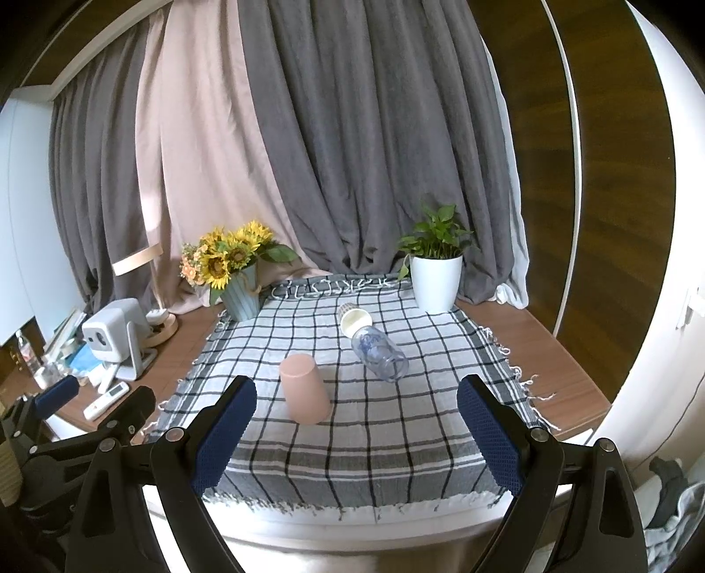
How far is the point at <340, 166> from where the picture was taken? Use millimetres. The depth is 681 millimetres.
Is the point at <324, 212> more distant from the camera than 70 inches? No
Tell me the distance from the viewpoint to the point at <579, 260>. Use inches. It's 16.5 inches away.
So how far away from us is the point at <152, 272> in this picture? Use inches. Depth: 28.6 inches.
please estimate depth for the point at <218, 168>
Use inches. I'd say 26.3 inches.
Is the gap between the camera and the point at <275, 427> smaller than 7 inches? No
